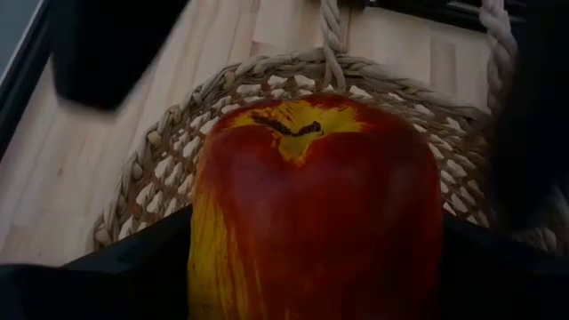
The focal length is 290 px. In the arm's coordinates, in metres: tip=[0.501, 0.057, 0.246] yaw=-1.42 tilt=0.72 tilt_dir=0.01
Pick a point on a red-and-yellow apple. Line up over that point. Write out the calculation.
Red-and-yellow apple: pixel (316, 221)
Where the gripper would land: (313, 213)
Gap right in the picture ≈ -0.009 m
Gap up in the picture ≈ -0.011 m
Picture right, in the arm's axes = (cos(yaw), sin(yaw)) = (cos(-1.42), sin(-1.42)) = (0.150, -0.989)
Picture up, in the arm's axes = (-sin(yaw), cos(yaw)) = (0.989, 0.150)
Move = gap right × picture right + gap up × picture up = -0.009 × (0.150, -0.989) + (-0.011) × (0.989, 0.150) = (-0.012, 0.007) m
Target = tip + move = (0.501, 0.057) + (-0.012, 0.007) = (0.489, 0.064) m
Length of the move = √((-0.012)² + 0.007²) = 0.014 m
Lined up already (within 0.02 m)? 0.014 < 0.02, so yes
